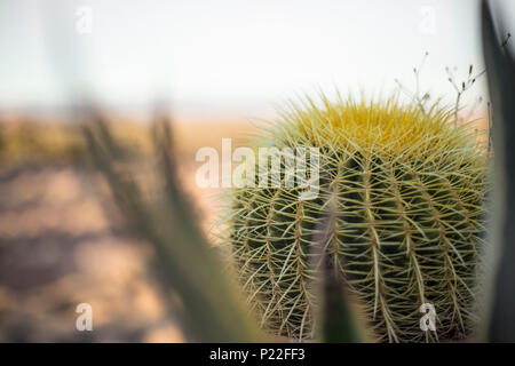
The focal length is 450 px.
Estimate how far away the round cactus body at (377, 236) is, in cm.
37.9
